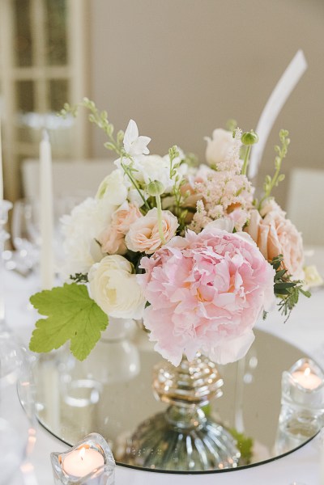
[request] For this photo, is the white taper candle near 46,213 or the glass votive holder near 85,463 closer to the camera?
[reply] The glass votive holder.
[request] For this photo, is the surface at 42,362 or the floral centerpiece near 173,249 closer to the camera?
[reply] The floral centerpiece near 173,249.
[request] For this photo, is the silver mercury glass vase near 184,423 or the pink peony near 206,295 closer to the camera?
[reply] The pink peony.
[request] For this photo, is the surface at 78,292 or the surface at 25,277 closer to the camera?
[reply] The surface at 78,292.
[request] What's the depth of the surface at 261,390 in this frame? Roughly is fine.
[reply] Around 99 centimeters.
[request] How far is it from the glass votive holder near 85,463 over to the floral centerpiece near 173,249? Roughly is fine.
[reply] Around 23 centimeters.
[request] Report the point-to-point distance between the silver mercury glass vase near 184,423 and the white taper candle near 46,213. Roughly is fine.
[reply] Around 32 centimeters.
